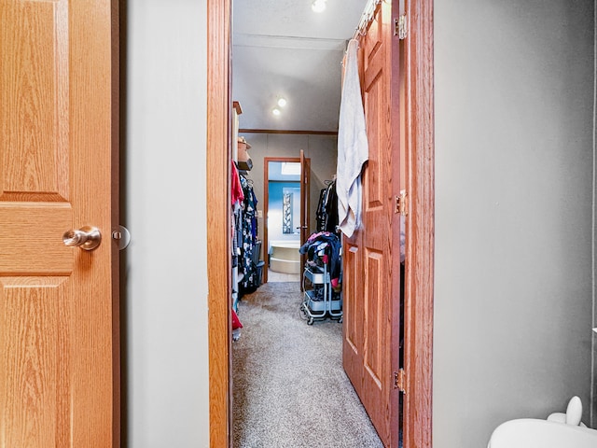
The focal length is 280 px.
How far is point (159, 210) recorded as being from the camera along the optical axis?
946 millimetres

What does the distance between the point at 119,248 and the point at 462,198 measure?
3.93 ft

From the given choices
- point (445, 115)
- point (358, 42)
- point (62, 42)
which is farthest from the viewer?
point (358, 42)

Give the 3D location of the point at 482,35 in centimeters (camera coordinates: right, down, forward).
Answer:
(68, -69, 103)

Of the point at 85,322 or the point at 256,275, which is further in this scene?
the point at 256,275

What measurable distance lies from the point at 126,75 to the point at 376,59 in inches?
42.9

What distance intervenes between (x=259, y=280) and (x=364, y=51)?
375 cm

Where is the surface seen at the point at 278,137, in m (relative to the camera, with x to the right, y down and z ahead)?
(-0.34, -1.46, 4.77)

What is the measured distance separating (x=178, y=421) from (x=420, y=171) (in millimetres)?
1202

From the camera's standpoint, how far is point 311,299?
3.02 meters

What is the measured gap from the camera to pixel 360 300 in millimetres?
1609

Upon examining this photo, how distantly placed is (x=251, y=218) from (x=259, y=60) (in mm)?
1827

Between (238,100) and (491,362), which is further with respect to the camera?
(238,100)

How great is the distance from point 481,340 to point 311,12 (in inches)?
97.4

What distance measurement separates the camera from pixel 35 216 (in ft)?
2.57

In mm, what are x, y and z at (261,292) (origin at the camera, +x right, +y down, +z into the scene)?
(-554, 1030, 4230)

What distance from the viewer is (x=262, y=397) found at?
5.39 ft

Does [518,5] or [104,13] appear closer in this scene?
[104,13]

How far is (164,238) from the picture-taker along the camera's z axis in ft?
3.11

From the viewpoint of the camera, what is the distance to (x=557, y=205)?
106 centimetres

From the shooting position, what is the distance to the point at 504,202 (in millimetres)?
1045

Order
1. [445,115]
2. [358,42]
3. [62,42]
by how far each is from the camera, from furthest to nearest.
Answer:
[358,42], [445,115], [62,42]

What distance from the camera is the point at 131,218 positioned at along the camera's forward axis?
939 millimetres
